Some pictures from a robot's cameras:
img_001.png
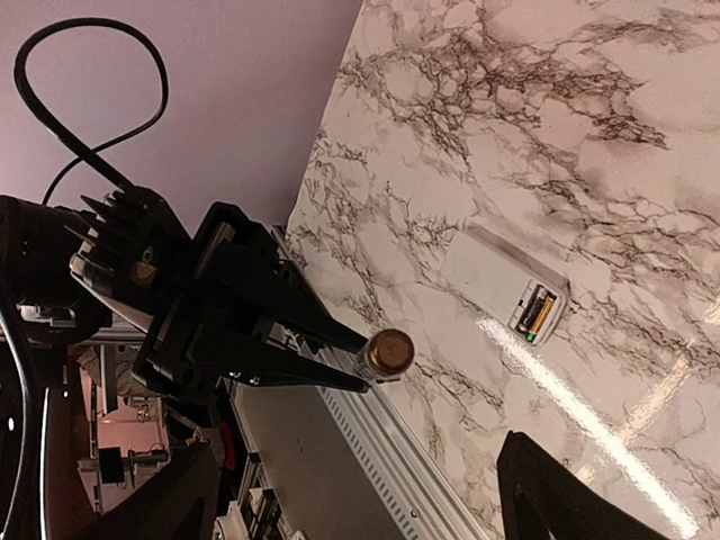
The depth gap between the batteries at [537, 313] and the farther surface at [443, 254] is 11.1cm.
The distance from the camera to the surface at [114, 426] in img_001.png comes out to 294.1cm.
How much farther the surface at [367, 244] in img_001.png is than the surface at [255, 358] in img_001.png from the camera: 36.7cm.
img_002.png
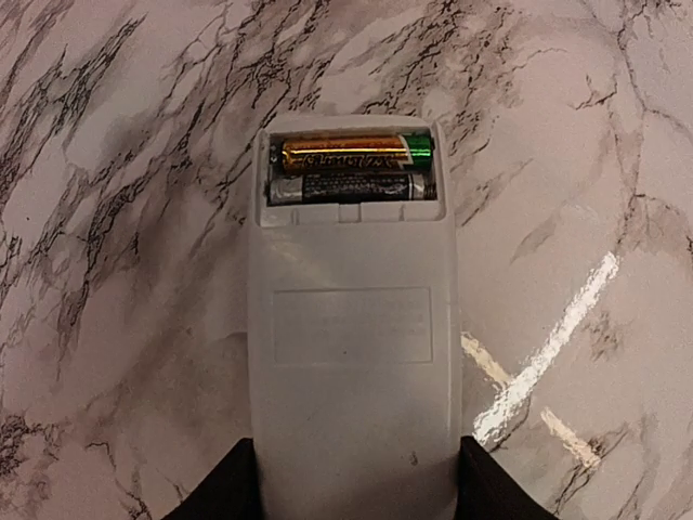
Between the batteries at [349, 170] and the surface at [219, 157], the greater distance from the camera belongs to the surface at [219, 157].
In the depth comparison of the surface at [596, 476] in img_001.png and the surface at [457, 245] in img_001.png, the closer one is the surface at [596, 476] in img_001.png.
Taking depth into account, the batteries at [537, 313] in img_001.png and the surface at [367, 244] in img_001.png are 27.6cm apart.
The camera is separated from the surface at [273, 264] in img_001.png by 22.2cm.
